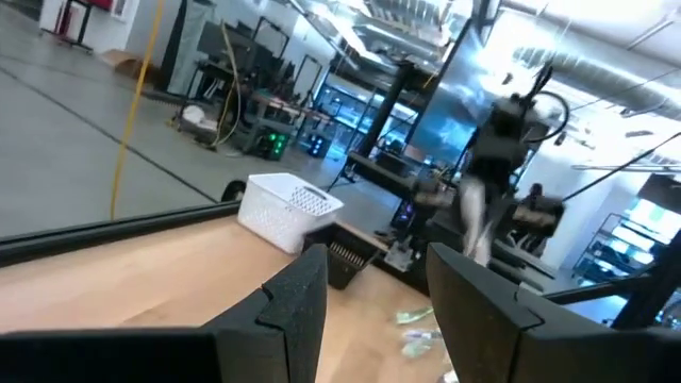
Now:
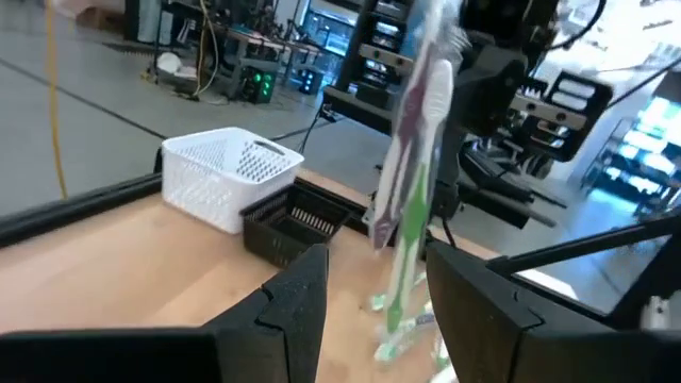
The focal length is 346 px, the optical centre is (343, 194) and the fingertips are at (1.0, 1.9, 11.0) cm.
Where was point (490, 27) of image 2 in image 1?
[494, 125]
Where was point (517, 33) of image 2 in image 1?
[517, 131]
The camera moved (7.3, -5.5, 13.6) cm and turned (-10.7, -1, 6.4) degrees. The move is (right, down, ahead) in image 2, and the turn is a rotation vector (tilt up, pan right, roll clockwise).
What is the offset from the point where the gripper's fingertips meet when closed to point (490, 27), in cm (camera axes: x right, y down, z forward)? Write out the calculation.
Same point in image 1: (494, 125)
Lens distortion: small
Corrected for the turn = (494, 125) rotated by (10.7, 1, -6.4) degrees = (498, 35)
Parallax in x = 498 − 490 = 8 px, too small to triangulate
Estimated depth ≈ 25.4 cm
Right of the camera ≈ 10.9 cm
Down from the camera ≈ -12.5 cm
From the fingertips = (right, down, depth) − fingertips = (10.9, -12.5, 25.4) − (1.0, 1.9, 11.0) = (9.9, -14.4, 14.4) cm
Between the fingers? no
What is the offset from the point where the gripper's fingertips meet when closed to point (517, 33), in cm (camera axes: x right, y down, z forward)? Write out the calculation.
Same point in image 1: (517, 131)
Lens distortion: small
Corrected for the turn = (517, 131) rotated by (10.7, 1, -6.4) degrees = (523, 39)
Parallax in x = 523 − 517 = 6 px, too small to triangulate
Estimated depth ≈ 24.8 cm
Right of the camera ≈ 12.7 cm
Down from the camera ≈ -11.7 cm
From the fingertips = (right, down, depth) − fingertips = (12.7, -11.7, 24.8) − (1.0, 1.9, 11.0) = (11.7, -13.6, 13.8) cm
Between the fingers? no
